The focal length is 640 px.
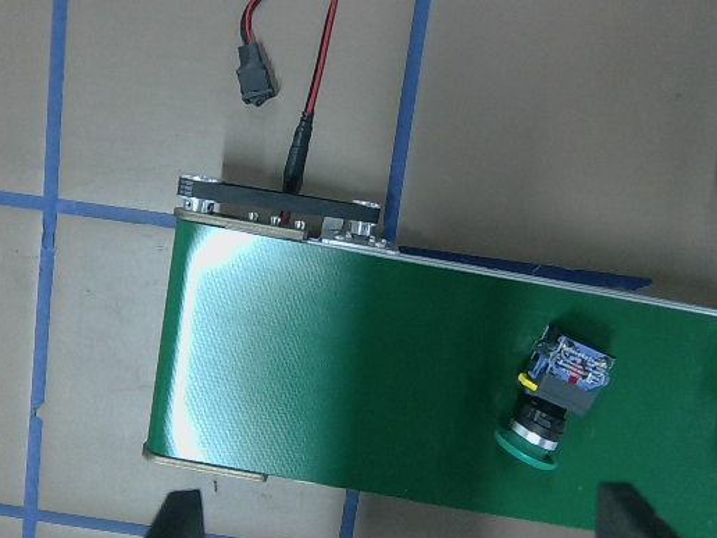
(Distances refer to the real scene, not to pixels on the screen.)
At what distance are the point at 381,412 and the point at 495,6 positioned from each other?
0.274 metres

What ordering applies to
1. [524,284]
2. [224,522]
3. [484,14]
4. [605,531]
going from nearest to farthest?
[605,531]
[524,284]
[484,14]
[224,522]

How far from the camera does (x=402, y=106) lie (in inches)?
17.26

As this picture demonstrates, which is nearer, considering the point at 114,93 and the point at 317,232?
the point at 317,232

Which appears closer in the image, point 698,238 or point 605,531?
point 605,531

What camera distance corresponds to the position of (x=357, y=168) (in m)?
0.445

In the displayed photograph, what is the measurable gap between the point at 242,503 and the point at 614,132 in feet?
1.243

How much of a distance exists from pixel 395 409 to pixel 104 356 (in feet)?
0.725

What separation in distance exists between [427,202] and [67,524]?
0.367 metres

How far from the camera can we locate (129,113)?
440mm

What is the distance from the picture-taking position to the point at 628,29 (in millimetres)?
430

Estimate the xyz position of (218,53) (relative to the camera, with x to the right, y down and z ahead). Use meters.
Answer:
(-0.094, -0.145, 0.433)

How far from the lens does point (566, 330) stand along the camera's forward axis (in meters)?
0.389

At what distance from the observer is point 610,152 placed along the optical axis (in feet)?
1.454

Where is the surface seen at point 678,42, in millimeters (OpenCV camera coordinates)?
(212, -150, 431)

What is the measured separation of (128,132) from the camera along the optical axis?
1.449 ft

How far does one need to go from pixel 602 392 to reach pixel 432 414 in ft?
0.340

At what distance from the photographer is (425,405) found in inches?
15.62

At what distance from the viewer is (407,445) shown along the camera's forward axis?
0.401m

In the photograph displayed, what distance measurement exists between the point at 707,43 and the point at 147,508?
516 millimetres

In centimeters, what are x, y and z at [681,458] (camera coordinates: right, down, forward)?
(20.0, 11.7, 40.4)

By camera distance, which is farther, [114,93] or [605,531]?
[114,93]

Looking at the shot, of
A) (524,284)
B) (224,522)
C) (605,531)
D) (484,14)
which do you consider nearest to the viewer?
(605,531)
